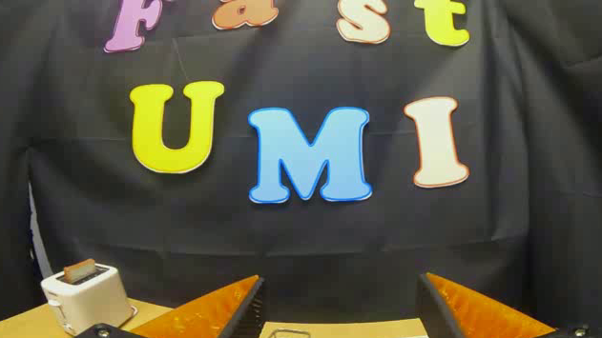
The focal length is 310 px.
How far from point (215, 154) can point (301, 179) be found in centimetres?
24.5

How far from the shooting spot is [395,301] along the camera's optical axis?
750mm

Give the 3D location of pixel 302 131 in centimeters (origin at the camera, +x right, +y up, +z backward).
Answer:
(0.4, 11.0, -80.2)

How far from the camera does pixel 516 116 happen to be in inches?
28.72

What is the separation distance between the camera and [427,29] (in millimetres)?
767

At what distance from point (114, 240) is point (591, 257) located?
133.0 centimetres

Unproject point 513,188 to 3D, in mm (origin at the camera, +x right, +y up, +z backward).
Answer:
(585, -68, -724)

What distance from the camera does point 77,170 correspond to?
33.60 inches

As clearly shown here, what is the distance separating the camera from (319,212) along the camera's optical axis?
2.610 feet

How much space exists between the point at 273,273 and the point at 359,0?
0.924 m

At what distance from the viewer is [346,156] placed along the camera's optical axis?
0.790 meters

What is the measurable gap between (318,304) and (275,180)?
401mm

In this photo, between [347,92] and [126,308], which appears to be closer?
[126,308]

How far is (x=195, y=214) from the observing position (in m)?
0.828

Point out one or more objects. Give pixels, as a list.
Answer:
- white toaster (86, 296)

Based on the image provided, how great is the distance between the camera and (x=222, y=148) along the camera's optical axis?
2.702 feet

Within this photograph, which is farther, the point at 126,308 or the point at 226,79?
the point at 226,79
